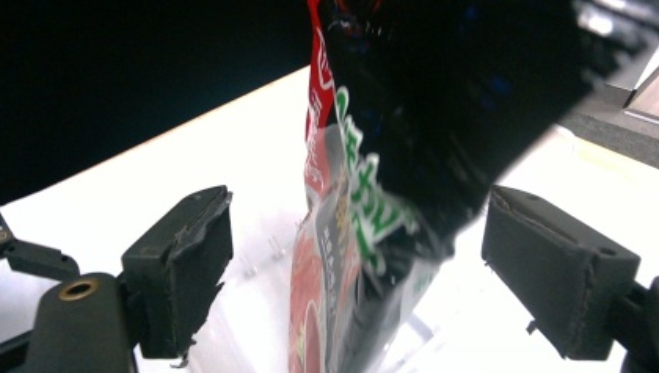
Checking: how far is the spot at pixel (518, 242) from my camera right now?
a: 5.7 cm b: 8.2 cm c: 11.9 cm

b: 8.2 cm

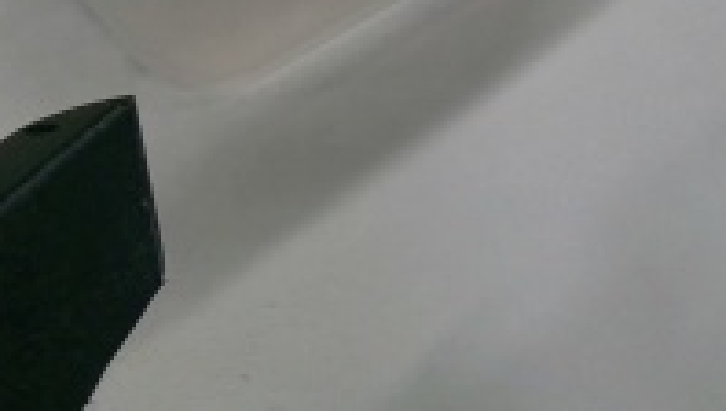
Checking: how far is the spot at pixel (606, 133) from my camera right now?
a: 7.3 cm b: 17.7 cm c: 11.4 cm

b: 17.7 cm

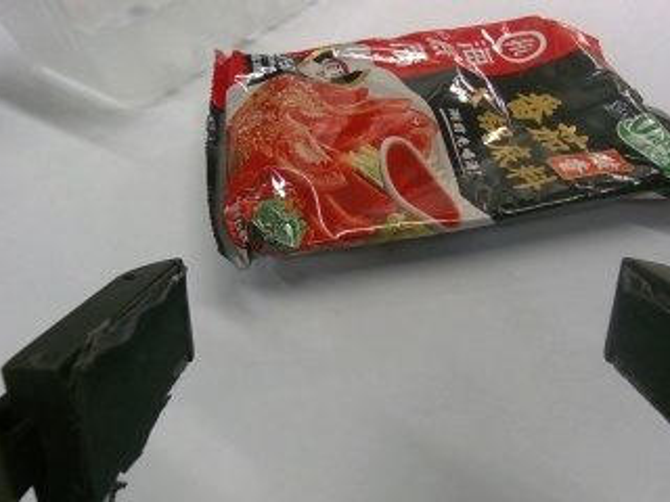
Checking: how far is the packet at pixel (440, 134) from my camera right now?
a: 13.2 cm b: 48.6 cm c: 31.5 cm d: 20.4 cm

d: 20.4 cm

